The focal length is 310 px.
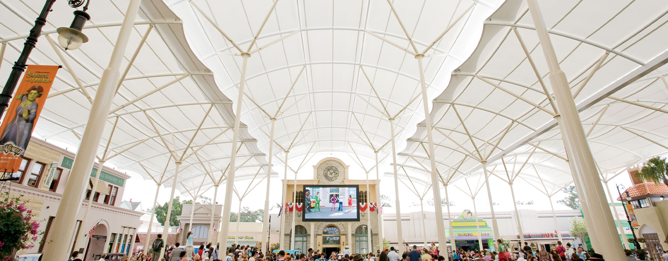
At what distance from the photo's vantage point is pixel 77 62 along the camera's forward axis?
584 inches

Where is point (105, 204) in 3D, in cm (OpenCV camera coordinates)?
(-1973, 636, 2700)

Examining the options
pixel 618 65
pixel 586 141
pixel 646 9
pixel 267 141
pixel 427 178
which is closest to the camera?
pixel 586 141

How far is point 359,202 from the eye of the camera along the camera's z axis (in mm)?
34130

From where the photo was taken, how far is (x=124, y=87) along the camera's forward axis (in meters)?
17.7

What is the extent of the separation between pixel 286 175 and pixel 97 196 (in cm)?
1663

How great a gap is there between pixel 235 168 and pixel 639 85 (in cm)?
3270

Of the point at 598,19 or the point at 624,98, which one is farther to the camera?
the point at 624,98

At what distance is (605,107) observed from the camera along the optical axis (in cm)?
1692

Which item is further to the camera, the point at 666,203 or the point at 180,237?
the point at 180,237

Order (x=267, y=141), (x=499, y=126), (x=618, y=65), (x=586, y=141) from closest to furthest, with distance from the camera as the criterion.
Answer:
(x=586, y=141)
(x=618, y=65)
(x=499, y=126)
(x=267, y=141)

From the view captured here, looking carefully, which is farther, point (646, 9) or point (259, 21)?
point (259, 21)

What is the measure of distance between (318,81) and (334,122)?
28.4ft

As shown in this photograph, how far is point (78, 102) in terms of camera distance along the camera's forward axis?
18360 mm

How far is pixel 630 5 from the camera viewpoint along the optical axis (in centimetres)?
1121

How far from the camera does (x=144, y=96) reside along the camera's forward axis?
14.9 metres

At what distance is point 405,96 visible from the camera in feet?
75.3

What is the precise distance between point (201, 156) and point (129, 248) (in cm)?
1164

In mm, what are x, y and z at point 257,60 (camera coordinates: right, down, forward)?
(-4764, -4336, 19323)

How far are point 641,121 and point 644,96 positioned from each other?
449cm

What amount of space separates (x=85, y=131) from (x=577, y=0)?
609 inches

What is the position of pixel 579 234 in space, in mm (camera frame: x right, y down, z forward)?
(32941, 13999, 41091)

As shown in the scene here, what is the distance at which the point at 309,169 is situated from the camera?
129 feet
